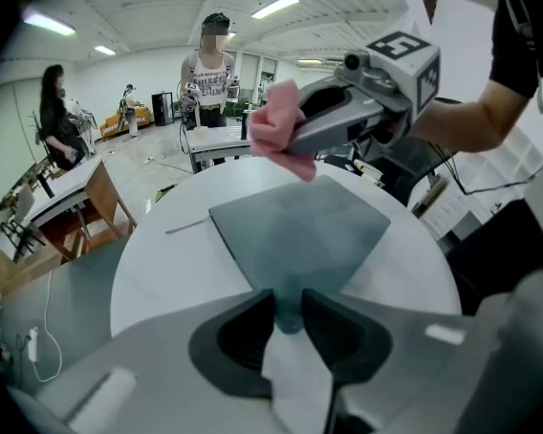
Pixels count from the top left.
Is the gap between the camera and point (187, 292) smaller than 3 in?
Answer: no
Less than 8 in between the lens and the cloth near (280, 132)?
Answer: yes
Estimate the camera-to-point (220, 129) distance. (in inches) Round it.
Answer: 43
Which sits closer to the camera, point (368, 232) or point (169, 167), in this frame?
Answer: point (368, 232)
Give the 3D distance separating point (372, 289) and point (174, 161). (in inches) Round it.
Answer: 117
